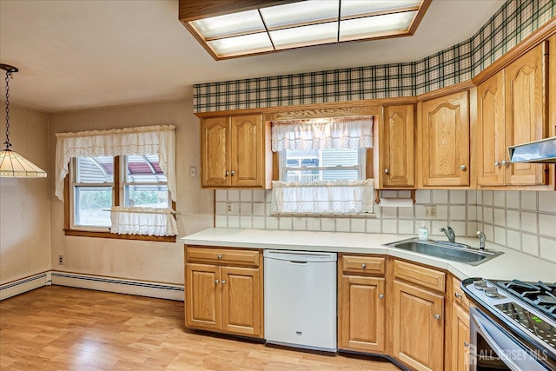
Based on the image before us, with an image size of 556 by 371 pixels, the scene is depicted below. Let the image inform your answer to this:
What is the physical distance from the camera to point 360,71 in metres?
2.38

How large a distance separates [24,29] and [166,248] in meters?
2.40

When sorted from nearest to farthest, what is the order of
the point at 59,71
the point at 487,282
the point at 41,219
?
the point at 487,282 < the point at 59,71 < the point at 41,219

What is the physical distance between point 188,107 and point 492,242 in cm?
327

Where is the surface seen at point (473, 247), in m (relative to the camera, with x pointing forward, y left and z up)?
(2.11, -1.49, -0.47)

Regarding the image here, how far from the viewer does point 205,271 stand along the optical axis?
2.45 metres

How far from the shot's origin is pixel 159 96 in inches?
125

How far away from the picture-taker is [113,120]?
352 cm

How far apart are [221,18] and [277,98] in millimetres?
1038

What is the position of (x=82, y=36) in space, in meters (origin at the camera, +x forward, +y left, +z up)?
(1.86, 1.31, 1.01)

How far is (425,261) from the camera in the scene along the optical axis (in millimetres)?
1819

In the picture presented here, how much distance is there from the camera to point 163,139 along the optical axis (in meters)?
3.23

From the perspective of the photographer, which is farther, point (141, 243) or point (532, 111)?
point (141, 243)

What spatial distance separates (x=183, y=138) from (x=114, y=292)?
86.0 inches

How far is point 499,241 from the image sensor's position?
6.97ft

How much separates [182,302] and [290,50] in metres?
2.93

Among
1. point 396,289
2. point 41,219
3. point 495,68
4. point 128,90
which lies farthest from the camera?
point 41,219

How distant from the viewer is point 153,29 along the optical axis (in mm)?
1781

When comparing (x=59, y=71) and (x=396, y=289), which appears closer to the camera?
(x=396, y=289)

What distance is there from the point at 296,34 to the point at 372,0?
0.49 meters

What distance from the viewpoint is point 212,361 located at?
2.16m

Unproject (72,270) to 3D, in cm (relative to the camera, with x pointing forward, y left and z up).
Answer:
(377, 280, -116)
